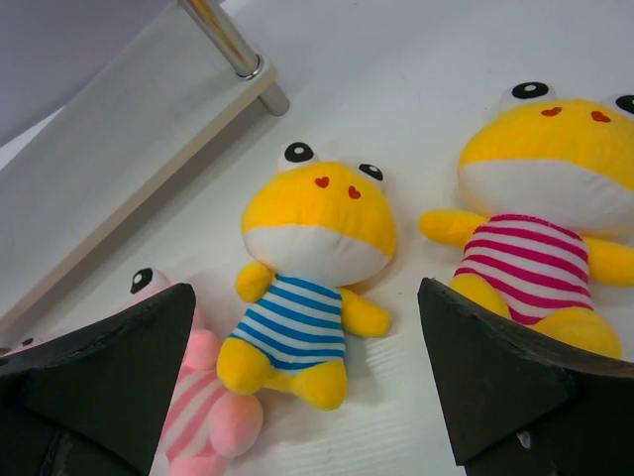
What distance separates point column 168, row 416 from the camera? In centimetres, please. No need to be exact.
29 centimetres.

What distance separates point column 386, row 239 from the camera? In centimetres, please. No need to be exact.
30 centimetres.

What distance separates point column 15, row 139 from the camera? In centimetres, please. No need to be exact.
62 centimetres.

